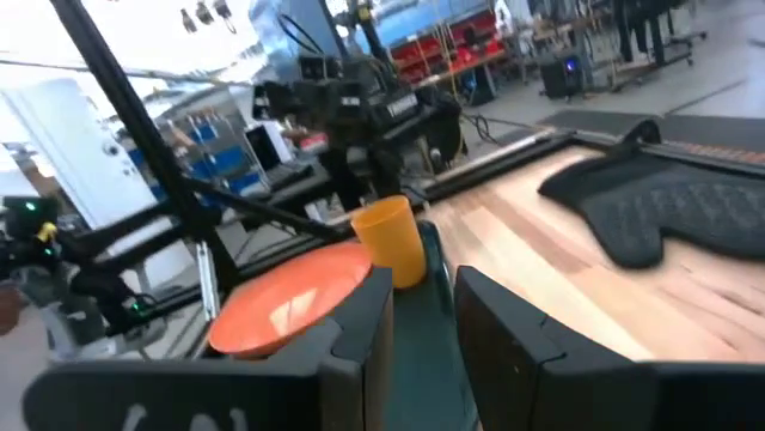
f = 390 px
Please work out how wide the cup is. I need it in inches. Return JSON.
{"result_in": 2.6}

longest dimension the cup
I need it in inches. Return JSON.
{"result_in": 4.8}

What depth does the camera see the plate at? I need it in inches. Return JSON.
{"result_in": 23.0}

